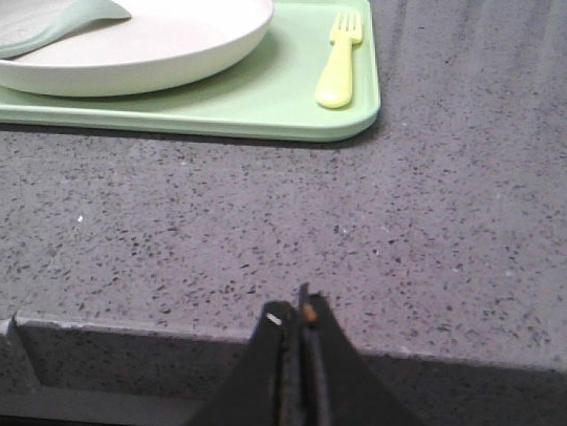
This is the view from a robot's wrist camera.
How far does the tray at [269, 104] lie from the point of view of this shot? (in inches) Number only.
12.4
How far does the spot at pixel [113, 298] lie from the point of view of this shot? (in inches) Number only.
7.5
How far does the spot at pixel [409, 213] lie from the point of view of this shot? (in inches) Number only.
9.1
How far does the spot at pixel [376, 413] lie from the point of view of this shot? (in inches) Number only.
2.8
